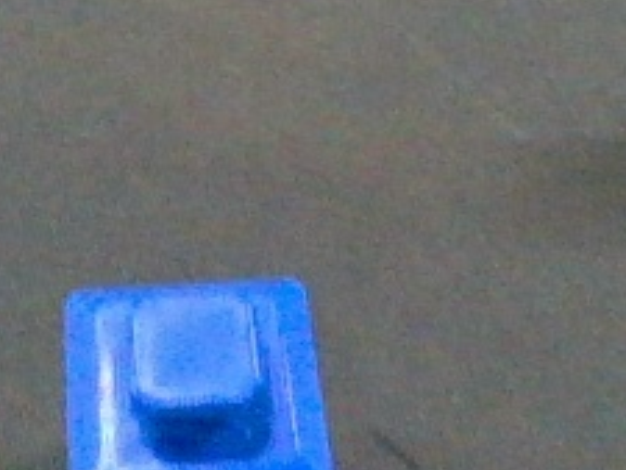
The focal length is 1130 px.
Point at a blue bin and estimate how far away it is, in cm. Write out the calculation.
Pixel: (201, 457)
Edges: (70, 459), (328, 444)
Size in the image = √((328 − 70)² + (459 − 444)²) = 258 px
Real size ≈ 4.5 cm
Depth = focal length × real size / size in the image = 1130 × 4.5 / 258 = 19.7 cm
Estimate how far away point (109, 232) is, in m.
0.30
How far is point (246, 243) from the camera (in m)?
0.30
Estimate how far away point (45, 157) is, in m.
0.32
